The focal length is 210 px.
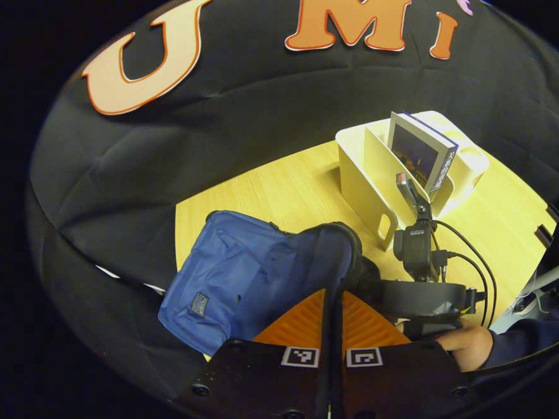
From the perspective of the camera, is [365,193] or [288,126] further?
[288,126]

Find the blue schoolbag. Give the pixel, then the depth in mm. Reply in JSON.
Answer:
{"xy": [240, 283], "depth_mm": 326}

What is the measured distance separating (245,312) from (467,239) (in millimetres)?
505

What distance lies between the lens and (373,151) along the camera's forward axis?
0.402 m

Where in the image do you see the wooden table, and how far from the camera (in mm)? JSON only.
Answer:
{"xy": [278, 194], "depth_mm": 561}

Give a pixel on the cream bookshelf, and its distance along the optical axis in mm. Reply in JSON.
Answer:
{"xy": [367, 181], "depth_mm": 331}

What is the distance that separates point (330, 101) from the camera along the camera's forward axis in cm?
48.0

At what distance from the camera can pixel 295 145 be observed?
603 millimetres

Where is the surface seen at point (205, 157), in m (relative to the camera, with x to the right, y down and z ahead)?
(-0.211, -0.158, 0.518)

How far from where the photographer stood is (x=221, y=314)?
0.959 feet

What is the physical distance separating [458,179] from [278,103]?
0.476m

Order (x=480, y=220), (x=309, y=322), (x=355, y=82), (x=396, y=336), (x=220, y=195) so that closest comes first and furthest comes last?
(x=396, y=336) < (x=309, y=322) < (x=480, y=220) < (x=355, y=82) < (x=220, y=195)

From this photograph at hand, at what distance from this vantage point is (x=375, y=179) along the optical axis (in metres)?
0.454

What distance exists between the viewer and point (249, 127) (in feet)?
1.589

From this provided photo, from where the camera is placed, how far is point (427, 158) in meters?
0.277

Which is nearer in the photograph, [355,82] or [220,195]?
[355,82]

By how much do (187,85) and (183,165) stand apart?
0.816 feet

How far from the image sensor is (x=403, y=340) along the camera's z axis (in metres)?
0.063

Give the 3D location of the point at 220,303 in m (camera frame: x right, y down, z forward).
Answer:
(-0.111, 0.179, 0.305)

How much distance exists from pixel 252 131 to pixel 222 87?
0.170 metres
